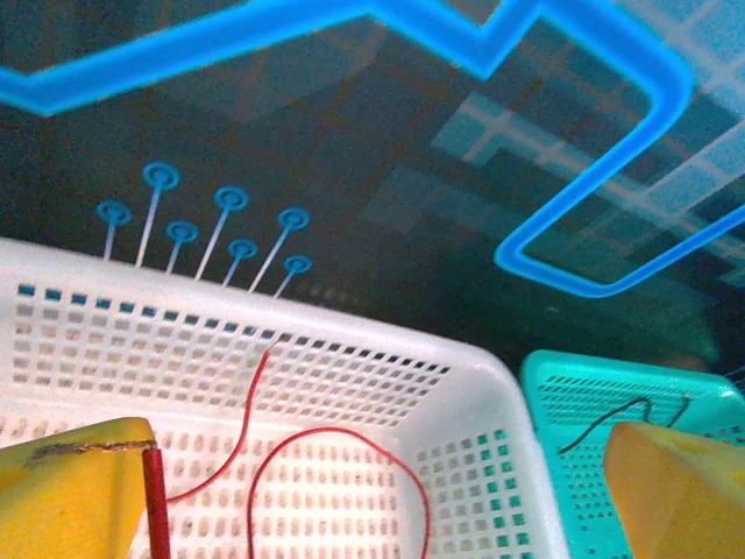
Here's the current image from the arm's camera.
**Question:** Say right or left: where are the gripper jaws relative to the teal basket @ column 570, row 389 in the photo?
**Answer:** left

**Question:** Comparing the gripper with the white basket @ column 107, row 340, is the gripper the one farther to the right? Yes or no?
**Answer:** yes

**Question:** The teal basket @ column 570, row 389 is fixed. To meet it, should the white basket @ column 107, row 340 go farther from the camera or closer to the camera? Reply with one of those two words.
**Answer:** farther

